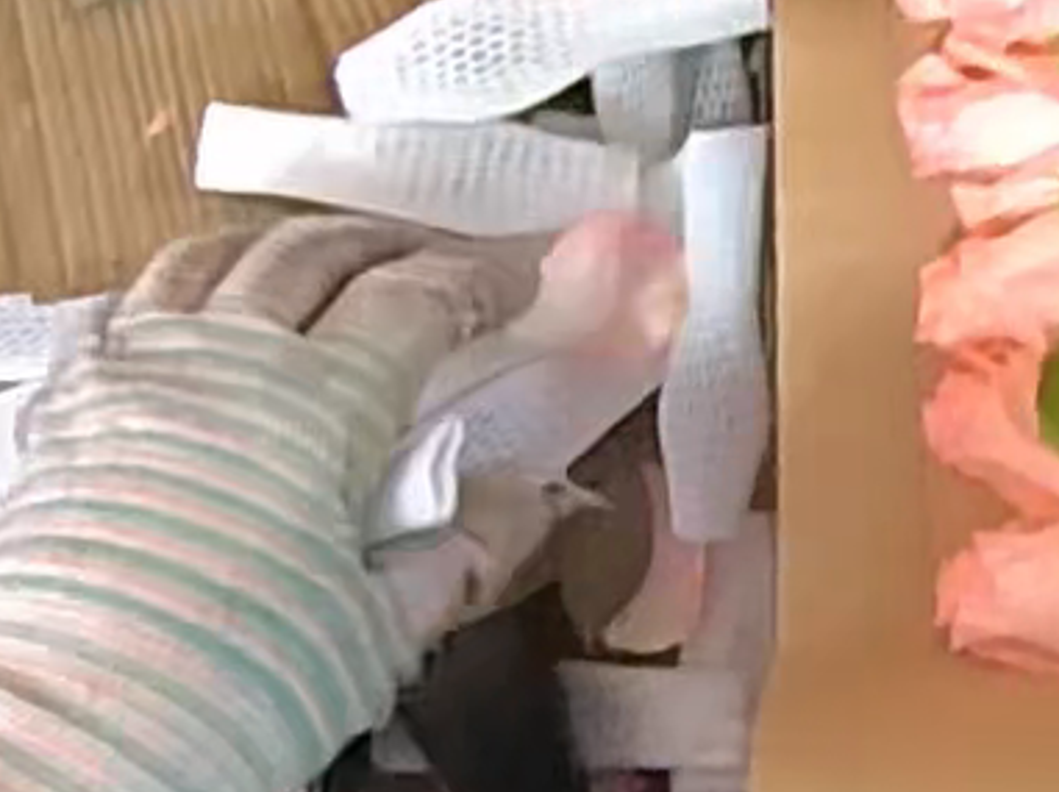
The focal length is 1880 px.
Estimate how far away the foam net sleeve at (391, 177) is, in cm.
42.3
